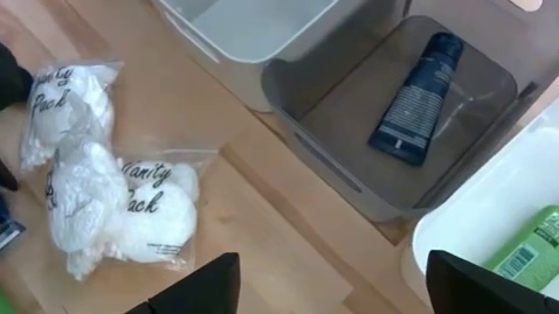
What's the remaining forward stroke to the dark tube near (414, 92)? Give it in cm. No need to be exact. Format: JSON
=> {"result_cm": 21}
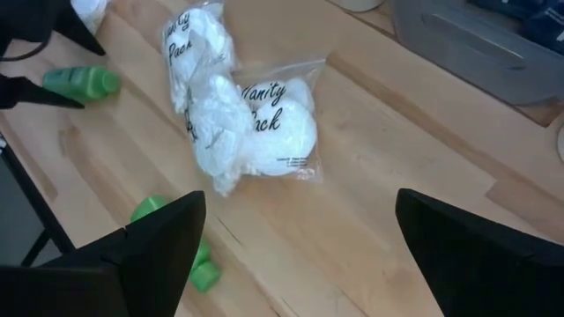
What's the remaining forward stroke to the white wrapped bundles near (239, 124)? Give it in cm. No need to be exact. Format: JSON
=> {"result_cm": 11}
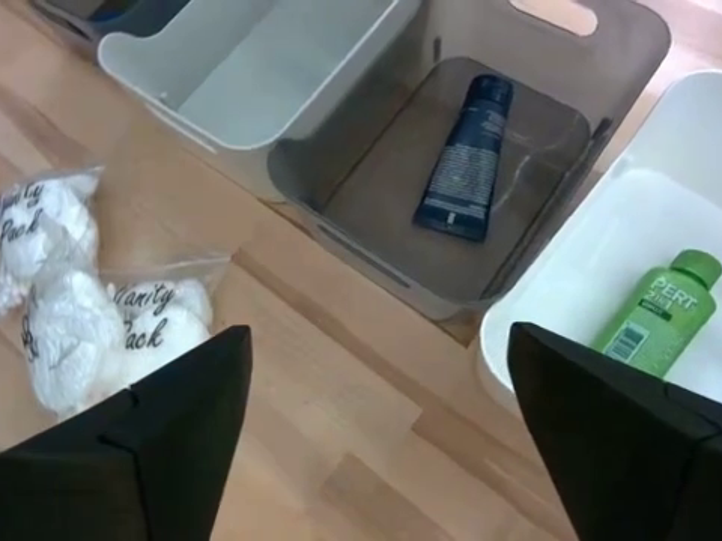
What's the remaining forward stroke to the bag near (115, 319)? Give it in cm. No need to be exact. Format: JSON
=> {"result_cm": 15}
